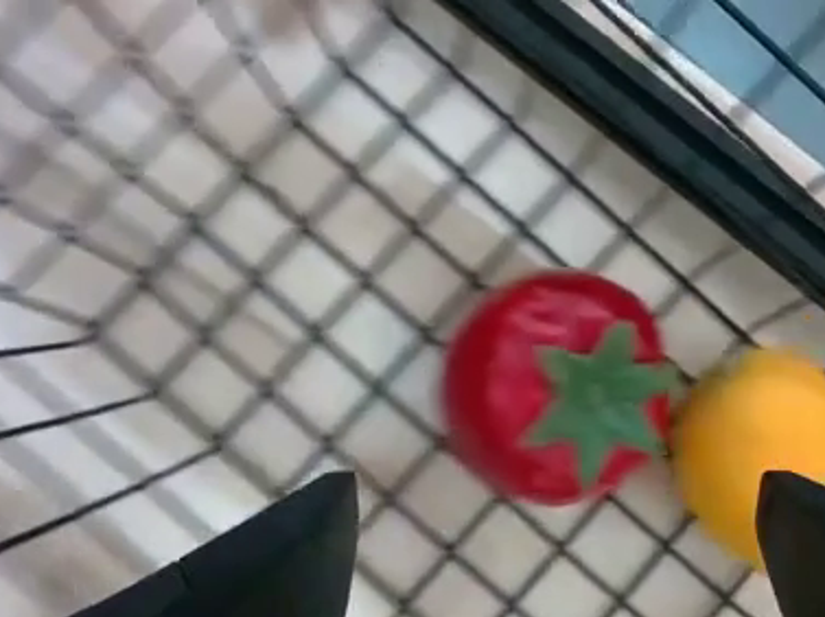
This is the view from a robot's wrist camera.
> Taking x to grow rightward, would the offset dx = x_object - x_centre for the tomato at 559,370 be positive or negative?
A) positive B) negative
A
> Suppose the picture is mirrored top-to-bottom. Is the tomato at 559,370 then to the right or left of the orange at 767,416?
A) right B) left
B
